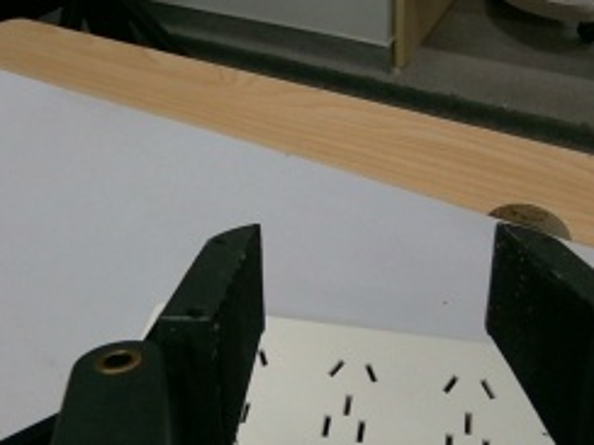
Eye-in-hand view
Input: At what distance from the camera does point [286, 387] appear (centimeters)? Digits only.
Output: 20.3
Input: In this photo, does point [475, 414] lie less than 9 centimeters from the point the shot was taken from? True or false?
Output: false
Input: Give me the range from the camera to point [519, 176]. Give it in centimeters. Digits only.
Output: 32.8
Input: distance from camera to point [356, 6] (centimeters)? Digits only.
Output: 141.9
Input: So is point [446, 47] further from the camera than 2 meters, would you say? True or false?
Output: false
